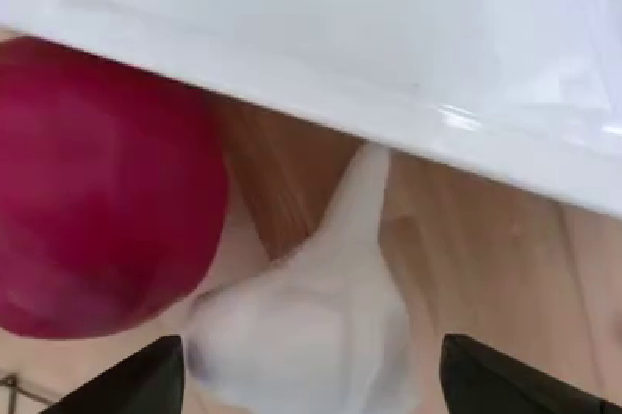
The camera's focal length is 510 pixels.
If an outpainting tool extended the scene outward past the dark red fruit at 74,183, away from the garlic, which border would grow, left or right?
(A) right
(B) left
B
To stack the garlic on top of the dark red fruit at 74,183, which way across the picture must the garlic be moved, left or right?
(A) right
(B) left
B
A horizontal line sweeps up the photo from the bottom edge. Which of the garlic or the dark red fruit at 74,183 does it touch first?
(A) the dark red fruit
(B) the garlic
B
